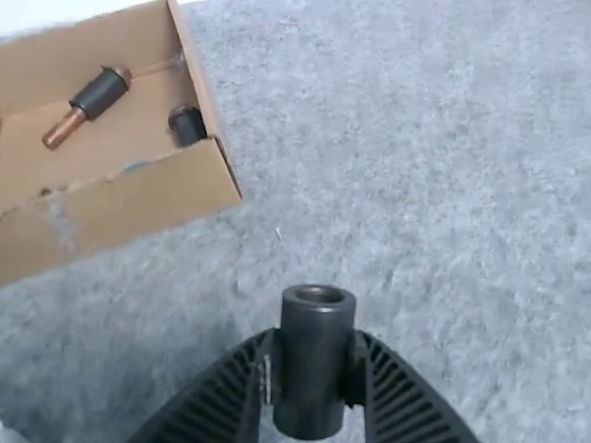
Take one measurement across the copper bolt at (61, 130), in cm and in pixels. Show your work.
Actual span ≈ 3.2 cm
Opposite edges: (46, 146), (82, 110)
Span in the image = sqrt((82 - 46)^2 + (146 - 110)^2) = 51 px
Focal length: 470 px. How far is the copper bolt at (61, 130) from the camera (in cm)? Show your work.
Depth = focal length * actual span / span in the image = 470 * 3.2 / 51 = 29.5 cm
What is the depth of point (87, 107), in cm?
30.7
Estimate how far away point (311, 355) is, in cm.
11.1
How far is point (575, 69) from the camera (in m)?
0.295
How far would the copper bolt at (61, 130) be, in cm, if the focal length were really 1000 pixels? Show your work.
Depth = focal length * actual span / span in the image = 1000 * 3.2 / 51 = 62.7 cm
